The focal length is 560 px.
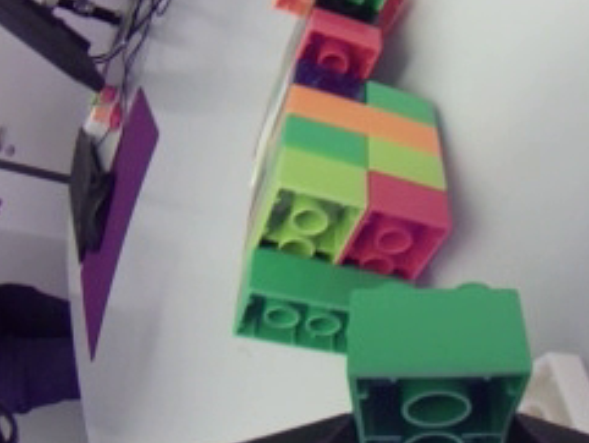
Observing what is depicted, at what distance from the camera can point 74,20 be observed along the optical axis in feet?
7.321

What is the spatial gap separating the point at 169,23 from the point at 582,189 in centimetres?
77.2

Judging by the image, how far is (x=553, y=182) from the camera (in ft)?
0.594

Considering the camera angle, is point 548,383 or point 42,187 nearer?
point 548,383

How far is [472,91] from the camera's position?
0.745 ft

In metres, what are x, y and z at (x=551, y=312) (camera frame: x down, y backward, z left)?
(0.030, -0.170, -0.085)

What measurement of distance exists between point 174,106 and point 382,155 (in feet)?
1.600

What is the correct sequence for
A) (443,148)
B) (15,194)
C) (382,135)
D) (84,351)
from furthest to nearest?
(15,194)
(84,351)
(443,148)
(382,135)

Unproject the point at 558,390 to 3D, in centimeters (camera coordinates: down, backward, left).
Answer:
(4.8, -13.8, -7.3)

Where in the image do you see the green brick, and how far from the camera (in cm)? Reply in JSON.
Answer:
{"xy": [441, 387], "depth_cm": 8.7}

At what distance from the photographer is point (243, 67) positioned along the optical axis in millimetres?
473

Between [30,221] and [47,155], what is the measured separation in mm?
356

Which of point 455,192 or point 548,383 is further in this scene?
point 455,192

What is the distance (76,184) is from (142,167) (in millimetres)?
502

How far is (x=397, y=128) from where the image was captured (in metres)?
0.215

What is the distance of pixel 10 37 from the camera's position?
93.24 inches

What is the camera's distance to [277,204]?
0.188 metres

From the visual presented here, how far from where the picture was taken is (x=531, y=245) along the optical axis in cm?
18.3
